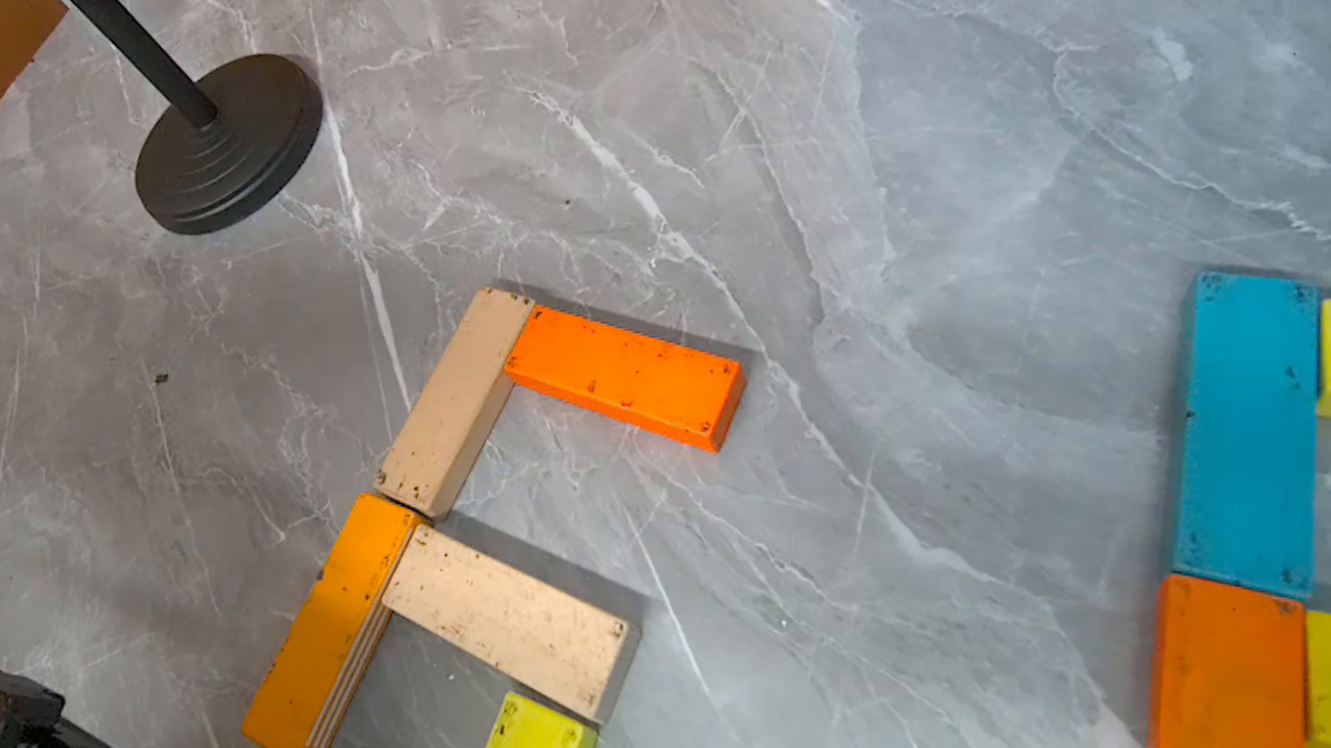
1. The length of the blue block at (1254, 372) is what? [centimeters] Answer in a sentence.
I make the blue block at (1254, 372) about 8.8 centimeters.
